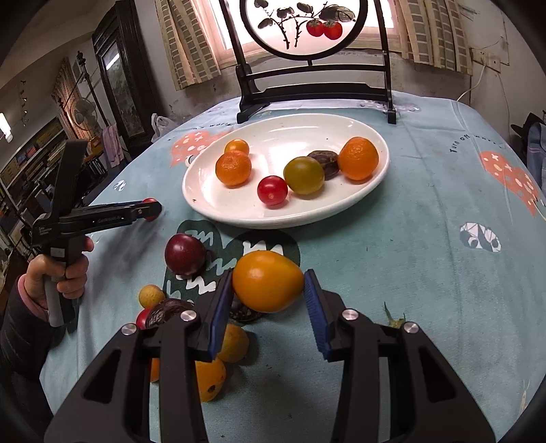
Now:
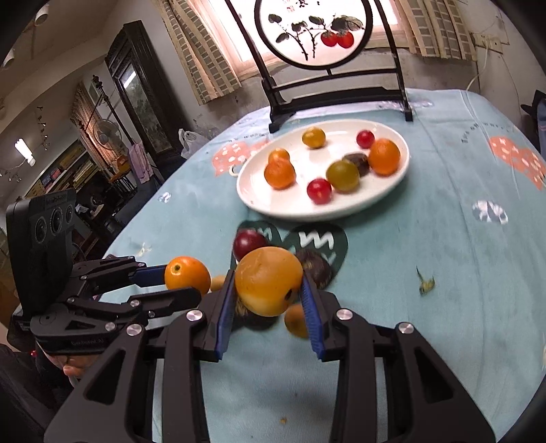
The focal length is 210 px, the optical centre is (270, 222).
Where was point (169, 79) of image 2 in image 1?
[150, 62]
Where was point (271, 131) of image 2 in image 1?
[239, 121]
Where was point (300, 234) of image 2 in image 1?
[245, 243]
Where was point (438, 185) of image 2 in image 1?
[420, 197]
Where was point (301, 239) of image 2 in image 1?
[244, 249]
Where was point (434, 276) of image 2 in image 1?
[405, 314]
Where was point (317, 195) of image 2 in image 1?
[268, 196]
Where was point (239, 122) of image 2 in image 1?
[210, 110]
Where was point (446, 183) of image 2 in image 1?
[429, 197]
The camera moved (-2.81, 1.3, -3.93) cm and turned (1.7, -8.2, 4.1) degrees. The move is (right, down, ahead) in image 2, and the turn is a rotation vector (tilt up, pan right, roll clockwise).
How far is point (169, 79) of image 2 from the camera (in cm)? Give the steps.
Same point in image 1: (150, 62)
Lens distortion: too large to triangulate
Estimated depth: about 125.3 cm
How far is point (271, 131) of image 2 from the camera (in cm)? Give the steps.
Same point in image 1: (239, 121)
Lens distortion: too large to triangulate
Estimated depth: about 51.8 cm
